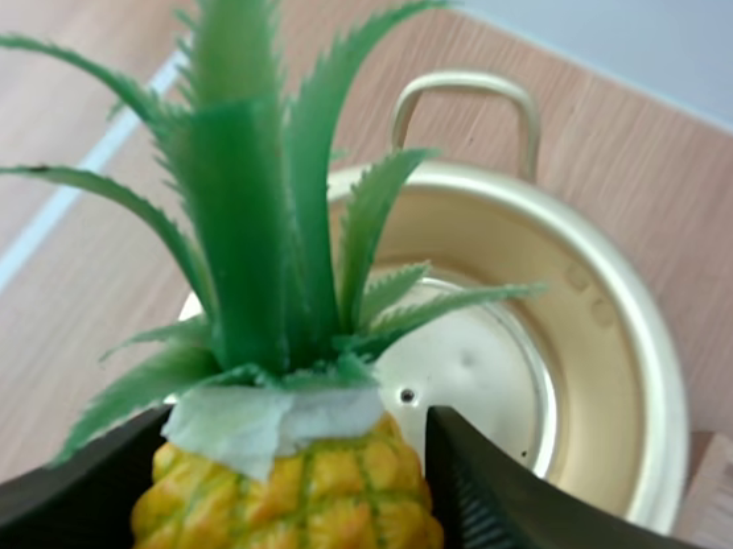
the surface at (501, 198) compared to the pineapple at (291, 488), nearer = pineapple at (291, 488)
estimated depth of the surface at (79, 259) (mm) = 266
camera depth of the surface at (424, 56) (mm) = 288
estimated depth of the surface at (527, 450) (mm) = 211
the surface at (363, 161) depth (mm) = 271
